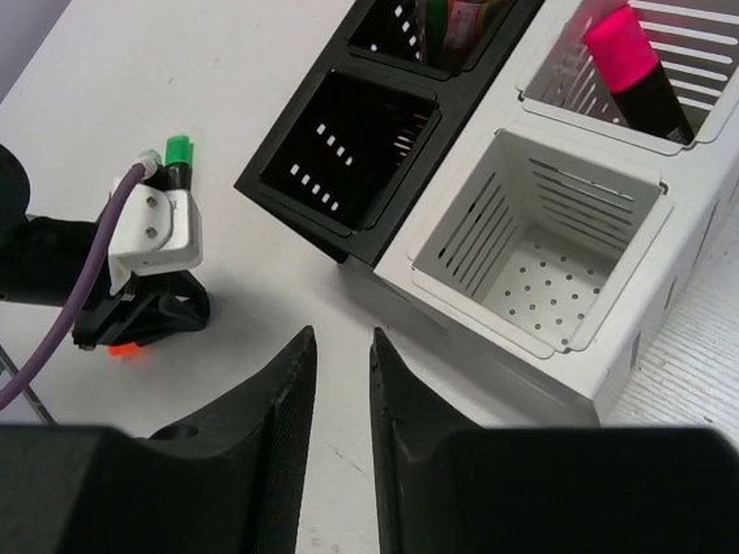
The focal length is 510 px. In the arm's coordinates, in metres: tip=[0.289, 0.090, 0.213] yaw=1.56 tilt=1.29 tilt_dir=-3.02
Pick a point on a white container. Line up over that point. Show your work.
White container: at (563, 224)
Spot straight below the gripper: (486, 414)
Gap right in the image: about 0.061 m
Gap up in the image: about 0.098 m
Image right, in the arm's axes = (cos(yaw), sin(yaw)) = (cos(1.56), sin(1.56)) = (0.011, 1.000)
Image up, in the arm's axes = (-sin(yaw), cos(yaw)) = (-1.000, 0.011)
Move = gap right * image right + gap up * image up = 0.061 * (0.011, 1.000) + 0.098 * (-1.000, 0.011) = (-0.097, 0.062) m
Target = tip + move = (0.289, 0.090) + (-0.097, 0.062) = (0.192, 0.152) m
Length of the move = sqrt((-0.097)^2 + 0.062^2) = 0.115 m
Lined up already (within 0.02 m)? 0.115 >= 0.02, so no
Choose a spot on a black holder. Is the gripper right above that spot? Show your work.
Black holder: at (347, 158)
Spot straight below the gripper: (486, 414)
Gap right in the image: about -0.064 m
Gap up in the image: about 0.158 m
Image right, in the arm's axes = (cos(yaw), sin(yaw)) = (cos(1.56), sin(1.56)) = (0.011, 1.000)
Image up, in the arm's axes = (-sin(yaw), cos(yaw)) = (-1.000, 0.011)
Move = gap right * image right + gap up * image up = -0.064 * (0.011, 1.000) + 0.158 * (-1.000, 0.011) = (-0.159, -0.062) m
Target = tip + move = (0.289, 0.090) + (-0.159, -0.062) = (0.130, 0.028) m
Length of the move = sqrt((-0.159)^2 + (-0.062)^2) = 0.171 m
Lined up (within 0.02 m)? 0.171 >= 0.02, so no
